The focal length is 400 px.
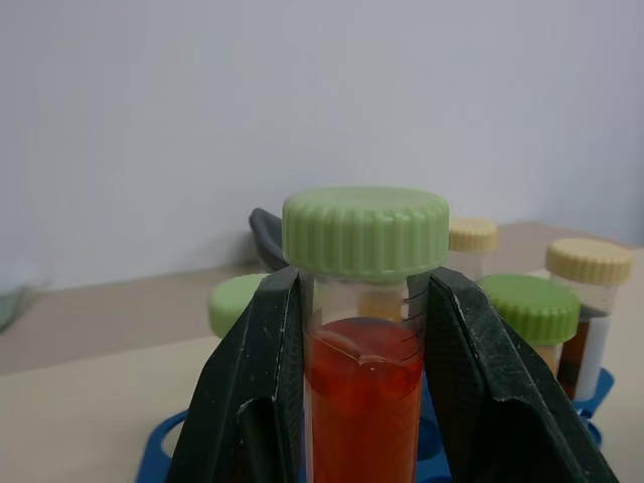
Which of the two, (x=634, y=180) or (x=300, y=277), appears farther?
(x=634, y=180)

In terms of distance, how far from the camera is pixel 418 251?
72 mm

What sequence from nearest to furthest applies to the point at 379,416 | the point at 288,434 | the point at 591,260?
the point at 288,434
the point at 379,416
the point at 591,260

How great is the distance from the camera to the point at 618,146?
836mm

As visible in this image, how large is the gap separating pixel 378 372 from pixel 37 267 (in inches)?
20.03

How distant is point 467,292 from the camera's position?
0.250ft

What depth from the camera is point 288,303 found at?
78 mm

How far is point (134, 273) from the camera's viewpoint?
50.1cm

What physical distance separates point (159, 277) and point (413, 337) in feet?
1.530

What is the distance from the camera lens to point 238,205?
0.533m

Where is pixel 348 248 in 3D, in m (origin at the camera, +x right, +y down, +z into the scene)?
(0.005, 0.001, 0.071)

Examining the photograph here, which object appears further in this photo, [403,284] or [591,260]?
[591,260]

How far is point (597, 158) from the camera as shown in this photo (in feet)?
2.693

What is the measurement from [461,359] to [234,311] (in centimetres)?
8.2

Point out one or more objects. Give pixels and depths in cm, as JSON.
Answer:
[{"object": "red test tube", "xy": [363, 404], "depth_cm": 8.5}]

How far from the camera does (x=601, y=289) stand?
0.176 metres

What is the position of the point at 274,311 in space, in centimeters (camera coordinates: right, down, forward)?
(-0.9, 1.3, 7.5)
